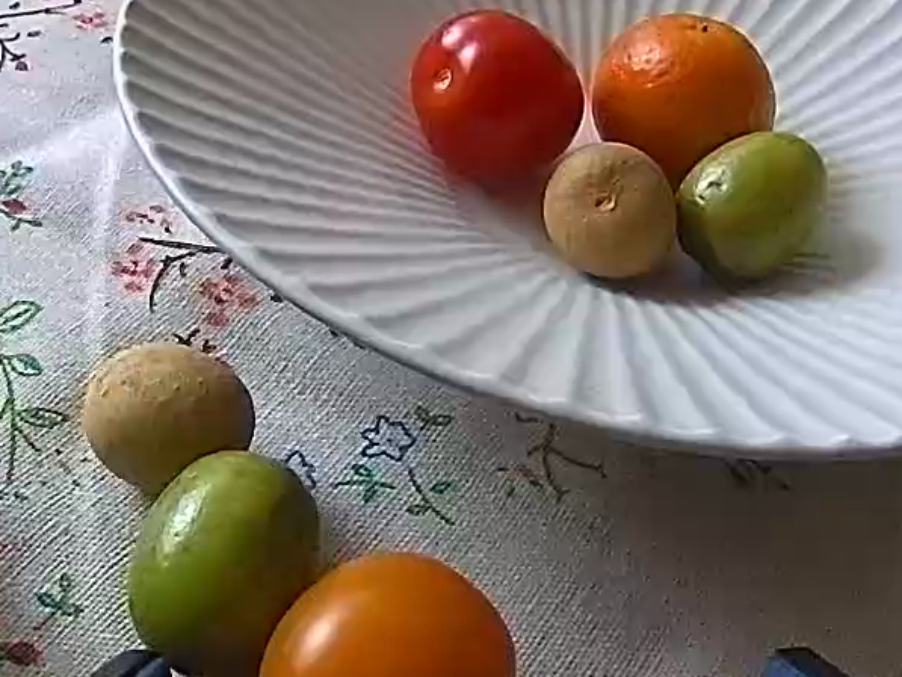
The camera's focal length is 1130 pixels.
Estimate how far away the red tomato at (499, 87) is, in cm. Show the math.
Real span ≈ 3.5 cm
Edge pixels: (441, 165), (542, 31)
Span in pixels = √((542 - 441)² + (165 - 31)²) = 168 px
Depth = focal length × real span / span in pixels = 1130 × 3.5 / 168 = 23.5 cm
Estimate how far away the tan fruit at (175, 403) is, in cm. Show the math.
Real span ≈ 2.5 cm
Edge pixels: (91, 447), (233, 373)
Span in pixels = √((233 - 91)² + (447 - 373)²) = 160 px
Depth = focal length × real span / span in pixels = 1130 × 2.5 / 160 = 17.7 cm
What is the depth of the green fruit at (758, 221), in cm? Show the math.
Real span ≈ 2.9 cm
Edge pixels: (729, 142), (779, 275)
Span in pixels = √((779 - 729)² + (275 - 142)²) = 142 px
Depth = focal length × real span / span in pixels = 1130 × 2.9 / 142 = 23.1 cm
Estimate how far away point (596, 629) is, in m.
0.176
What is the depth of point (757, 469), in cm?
20.1
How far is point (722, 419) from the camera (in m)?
0.157
